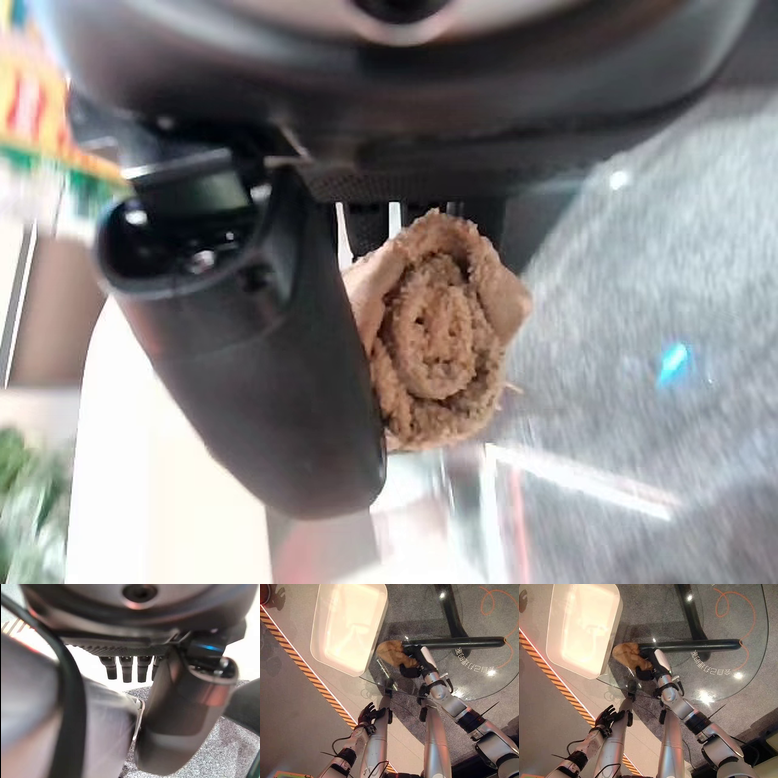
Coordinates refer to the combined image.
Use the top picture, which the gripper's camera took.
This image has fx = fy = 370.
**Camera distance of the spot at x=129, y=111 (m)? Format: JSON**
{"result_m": 0.052}

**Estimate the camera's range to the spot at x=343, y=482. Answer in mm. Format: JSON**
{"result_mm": 86}

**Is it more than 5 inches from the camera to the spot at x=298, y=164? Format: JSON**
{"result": false}

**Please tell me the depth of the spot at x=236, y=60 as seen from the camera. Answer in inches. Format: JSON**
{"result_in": 1.9}

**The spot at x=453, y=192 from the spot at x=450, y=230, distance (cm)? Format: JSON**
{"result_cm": 1.3}

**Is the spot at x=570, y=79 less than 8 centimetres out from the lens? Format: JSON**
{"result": true}

